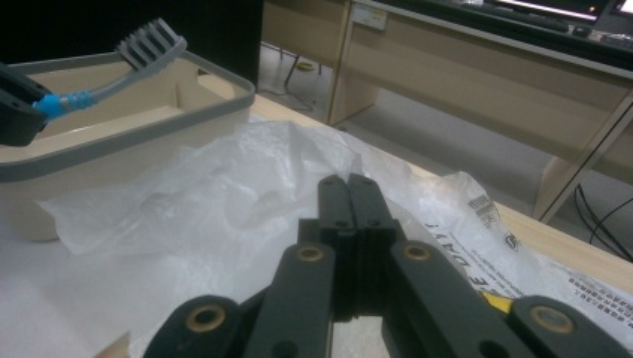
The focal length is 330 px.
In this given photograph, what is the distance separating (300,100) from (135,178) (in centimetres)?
204.9

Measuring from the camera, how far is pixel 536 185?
183.7 cm

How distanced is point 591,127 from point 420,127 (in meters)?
1.009

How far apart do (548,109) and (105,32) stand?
1.638 m

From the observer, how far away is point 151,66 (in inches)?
6.27

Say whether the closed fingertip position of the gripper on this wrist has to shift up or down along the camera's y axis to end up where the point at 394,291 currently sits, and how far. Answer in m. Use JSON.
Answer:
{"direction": "down", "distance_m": 0.018}

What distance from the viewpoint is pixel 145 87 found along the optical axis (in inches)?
18.28

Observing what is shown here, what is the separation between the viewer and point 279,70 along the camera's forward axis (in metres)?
2.659

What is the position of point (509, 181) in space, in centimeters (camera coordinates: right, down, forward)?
(110.1, 1.2, 183.4)

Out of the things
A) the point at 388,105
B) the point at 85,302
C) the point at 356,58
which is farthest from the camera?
the point at 388,105

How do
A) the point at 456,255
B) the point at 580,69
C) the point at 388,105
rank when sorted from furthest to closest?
the point at 388,105 > the point at 580,69 > the point at 456,255

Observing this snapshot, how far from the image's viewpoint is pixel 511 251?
281 millimetres

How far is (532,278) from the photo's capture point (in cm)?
26.2

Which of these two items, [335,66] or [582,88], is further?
[335,66]

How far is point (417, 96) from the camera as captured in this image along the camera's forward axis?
1.603 m

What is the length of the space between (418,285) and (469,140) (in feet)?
7.629

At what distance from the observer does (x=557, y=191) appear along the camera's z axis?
1445 millimetres

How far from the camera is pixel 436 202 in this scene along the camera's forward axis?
1.128ft

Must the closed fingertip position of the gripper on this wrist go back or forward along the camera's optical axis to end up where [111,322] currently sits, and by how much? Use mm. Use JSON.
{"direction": "forward", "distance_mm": 125}

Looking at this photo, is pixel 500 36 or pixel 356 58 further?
pixel 356 58

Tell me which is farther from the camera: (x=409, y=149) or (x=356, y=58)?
(x=409, y=149)

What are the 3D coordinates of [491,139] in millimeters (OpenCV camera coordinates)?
(1208, -273, 2219)

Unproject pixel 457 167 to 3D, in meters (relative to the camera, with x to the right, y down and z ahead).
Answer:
(0.814, -0.065, 1.862)

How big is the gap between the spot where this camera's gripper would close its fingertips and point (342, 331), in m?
0.184

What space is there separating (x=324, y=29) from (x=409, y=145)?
83.3 centimetres

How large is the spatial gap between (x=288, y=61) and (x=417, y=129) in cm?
134.0

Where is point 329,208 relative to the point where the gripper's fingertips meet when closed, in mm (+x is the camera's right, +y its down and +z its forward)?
(-5, 2, -21)
